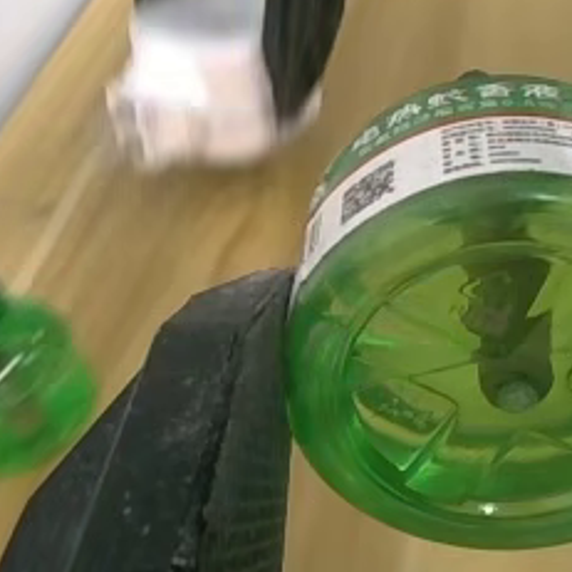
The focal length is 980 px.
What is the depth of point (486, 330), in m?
0.09
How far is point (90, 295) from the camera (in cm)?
31.3
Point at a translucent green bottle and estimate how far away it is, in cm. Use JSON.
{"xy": [518, 342], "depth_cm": 8.9}
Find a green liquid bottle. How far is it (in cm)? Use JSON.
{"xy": [1, 385], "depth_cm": 25.3}
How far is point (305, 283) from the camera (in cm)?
9.1
